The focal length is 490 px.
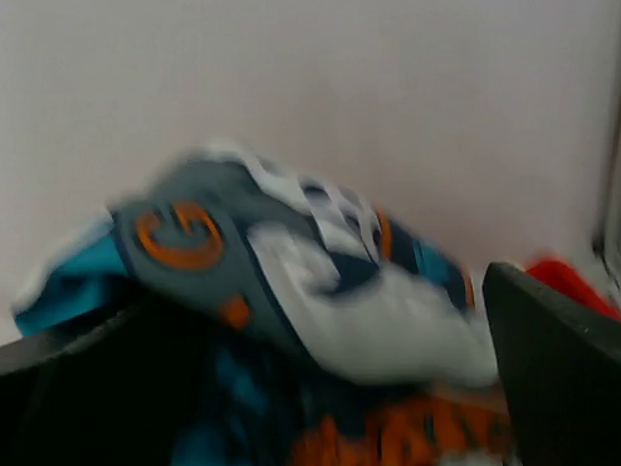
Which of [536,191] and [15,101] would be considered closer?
[15,101]

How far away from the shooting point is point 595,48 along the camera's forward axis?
1.323ft

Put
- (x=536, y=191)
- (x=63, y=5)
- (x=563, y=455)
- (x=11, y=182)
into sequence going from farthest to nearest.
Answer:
(x=536, y=191)
(x=11, y=182)
(x=63, y=5)
(x=563, y=455)

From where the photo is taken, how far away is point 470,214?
50.1 centimetres

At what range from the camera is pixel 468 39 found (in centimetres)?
38.1

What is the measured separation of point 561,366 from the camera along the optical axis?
0.095 metres

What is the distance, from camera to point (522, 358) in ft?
0.381

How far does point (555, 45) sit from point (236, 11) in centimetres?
25.7

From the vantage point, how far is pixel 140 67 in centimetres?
35.5

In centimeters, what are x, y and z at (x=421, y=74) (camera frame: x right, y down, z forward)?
(8.9, -12.7, 39.3)

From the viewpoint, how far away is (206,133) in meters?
0.394

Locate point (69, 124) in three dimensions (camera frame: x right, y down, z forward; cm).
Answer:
(-17.6, -7.9, 37.2)

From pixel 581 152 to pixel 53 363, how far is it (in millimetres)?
512

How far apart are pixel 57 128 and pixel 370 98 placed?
236 mm

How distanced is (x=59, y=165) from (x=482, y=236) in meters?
0.406

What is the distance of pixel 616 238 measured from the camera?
0.546 metres

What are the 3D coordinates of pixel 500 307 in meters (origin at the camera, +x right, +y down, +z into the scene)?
(0.052, 0.020, 0.130)

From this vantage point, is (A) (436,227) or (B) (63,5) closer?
(B) (63,5)

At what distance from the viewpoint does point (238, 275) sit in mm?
122

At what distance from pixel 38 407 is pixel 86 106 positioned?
335mm

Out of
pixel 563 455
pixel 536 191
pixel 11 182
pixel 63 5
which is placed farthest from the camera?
pixel 536 191

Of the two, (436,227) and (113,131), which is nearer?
(113,131)

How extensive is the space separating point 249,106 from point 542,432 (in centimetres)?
33.1
